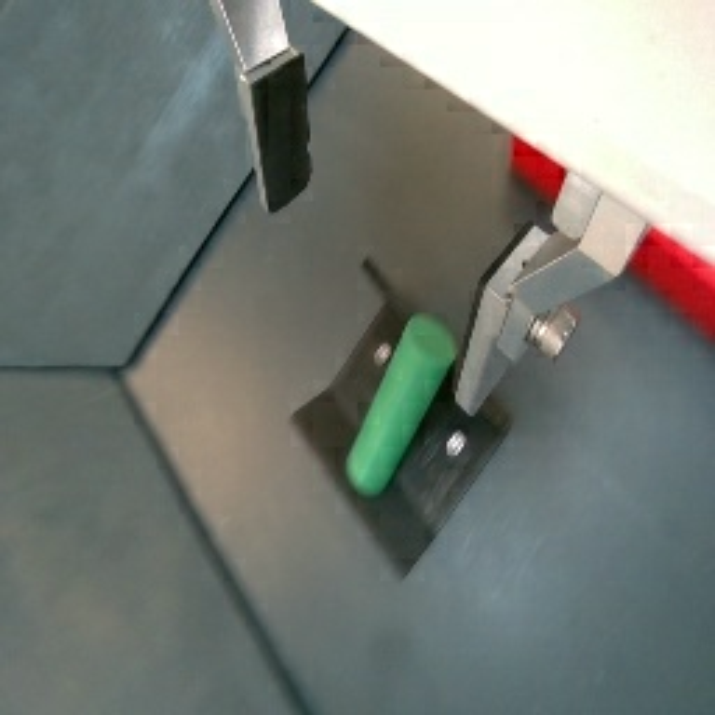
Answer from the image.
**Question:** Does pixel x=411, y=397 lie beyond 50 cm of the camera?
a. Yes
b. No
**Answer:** b. No

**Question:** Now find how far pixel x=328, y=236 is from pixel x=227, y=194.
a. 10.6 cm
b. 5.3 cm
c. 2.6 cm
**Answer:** a. 10.6 cm

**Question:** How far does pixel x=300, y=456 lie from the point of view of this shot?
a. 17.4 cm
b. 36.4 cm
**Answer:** b. 36.4 cm

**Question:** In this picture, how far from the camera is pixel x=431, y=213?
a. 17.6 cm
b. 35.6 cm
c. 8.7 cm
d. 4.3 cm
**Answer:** b. 35.6 cm

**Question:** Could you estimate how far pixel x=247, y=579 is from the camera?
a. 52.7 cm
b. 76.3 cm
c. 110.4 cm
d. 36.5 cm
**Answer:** d. 36.5 cm

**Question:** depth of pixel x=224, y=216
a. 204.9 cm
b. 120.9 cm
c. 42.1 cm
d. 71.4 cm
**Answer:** c. 42.1 cm

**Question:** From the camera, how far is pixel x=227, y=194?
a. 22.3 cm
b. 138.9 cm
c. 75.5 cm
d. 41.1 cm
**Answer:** d. 41.1 cm

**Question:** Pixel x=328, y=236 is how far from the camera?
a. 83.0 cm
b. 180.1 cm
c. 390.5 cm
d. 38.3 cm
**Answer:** d. 38.3 cm

